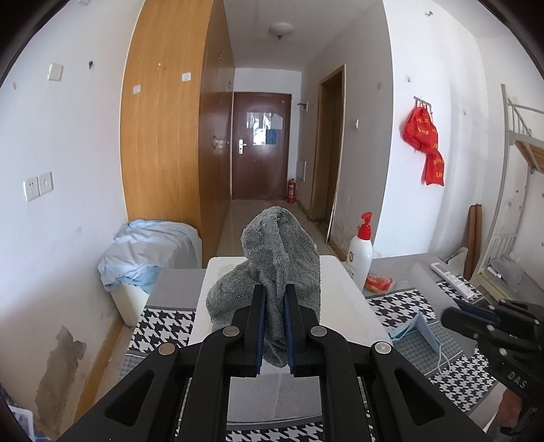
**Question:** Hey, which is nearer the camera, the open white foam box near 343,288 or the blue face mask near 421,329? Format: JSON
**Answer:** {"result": "open white foam box"}

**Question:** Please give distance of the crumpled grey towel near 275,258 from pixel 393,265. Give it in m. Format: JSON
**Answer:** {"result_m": 0.596}

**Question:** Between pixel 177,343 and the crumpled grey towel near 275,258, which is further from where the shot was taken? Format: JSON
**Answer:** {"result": "pixel 177,343"}

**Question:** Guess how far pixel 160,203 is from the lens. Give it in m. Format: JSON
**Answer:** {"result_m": 1.267}

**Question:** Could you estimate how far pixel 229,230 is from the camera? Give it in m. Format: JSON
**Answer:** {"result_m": 2.575}

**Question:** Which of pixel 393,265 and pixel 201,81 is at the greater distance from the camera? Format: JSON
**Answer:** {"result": "pixel 201,81"}

